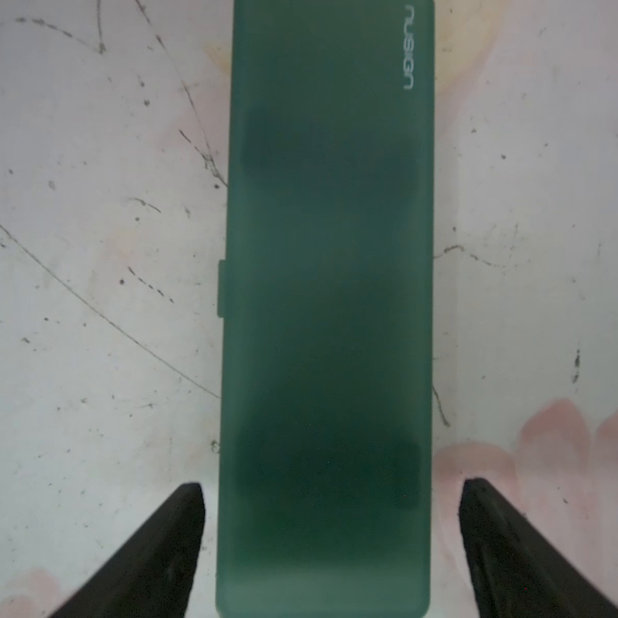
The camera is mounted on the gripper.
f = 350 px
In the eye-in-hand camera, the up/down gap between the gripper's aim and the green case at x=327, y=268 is 4.7 cm up.
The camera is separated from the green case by 11.2 cm.
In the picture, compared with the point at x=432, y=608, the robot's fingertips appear higher.
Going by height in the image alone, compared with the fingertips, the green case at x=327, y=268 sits higher.
